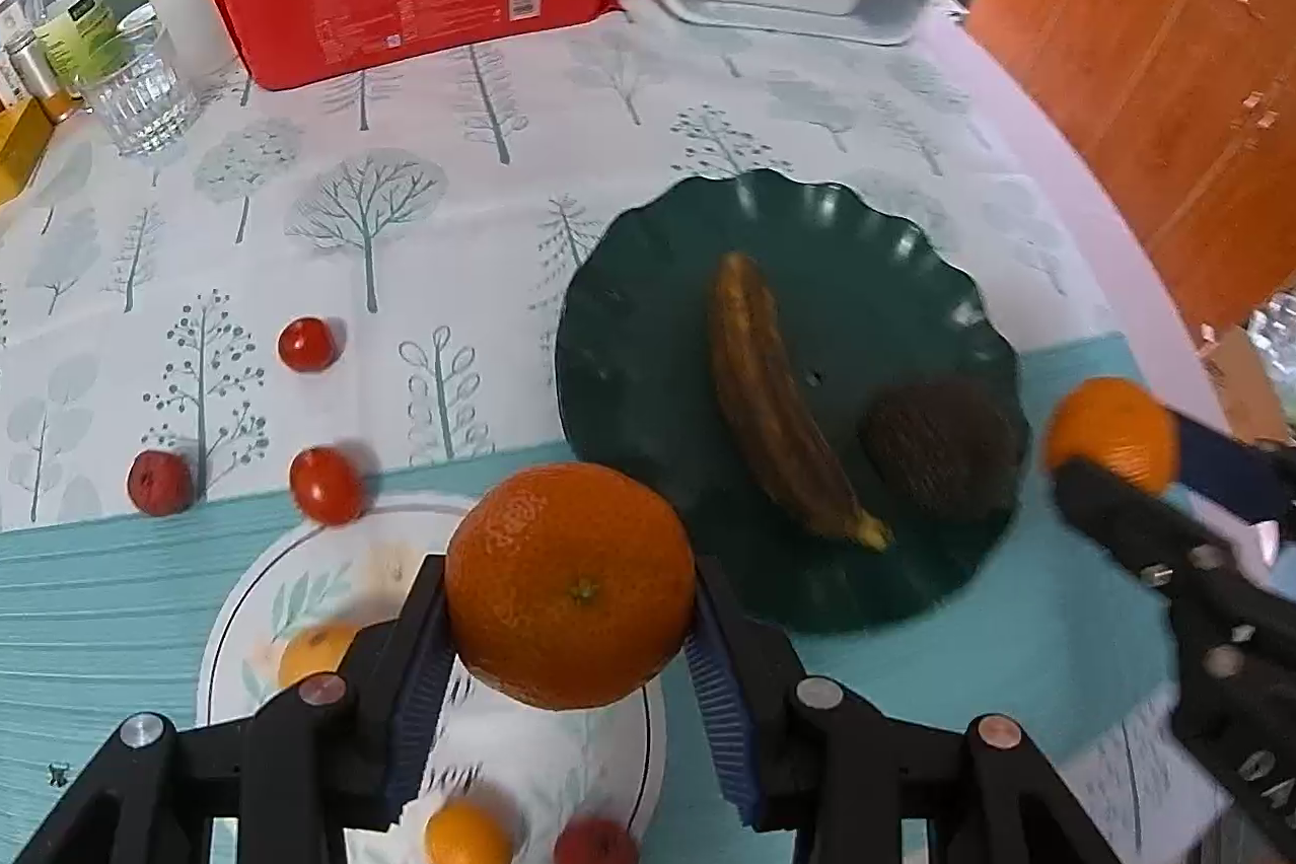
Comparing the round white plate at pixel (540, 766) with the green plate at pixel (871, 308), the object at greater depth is the green plate.
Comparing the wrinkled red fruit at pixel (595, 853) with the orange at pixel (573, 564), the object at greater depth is the wrinkled red fruit.
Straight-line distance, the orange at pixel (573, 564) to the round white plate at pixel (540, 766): 172 millimeters.
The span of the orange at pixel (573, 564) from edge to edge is 42 millimeters.
